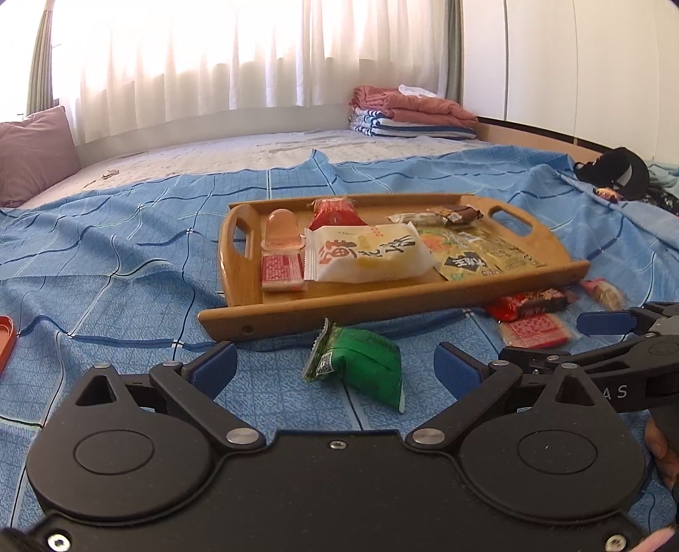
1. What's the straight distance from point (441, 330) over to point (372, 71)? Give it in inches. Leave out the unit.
68
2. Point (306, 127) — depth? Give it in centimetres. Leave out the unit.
156
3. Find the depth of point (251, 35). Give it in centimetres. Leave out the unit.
121
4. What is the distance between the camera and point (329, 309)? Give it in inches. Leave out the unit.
8
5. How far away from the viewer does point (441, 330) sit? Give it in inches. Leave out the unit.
9
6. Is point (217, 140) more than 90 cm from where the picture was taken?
yes
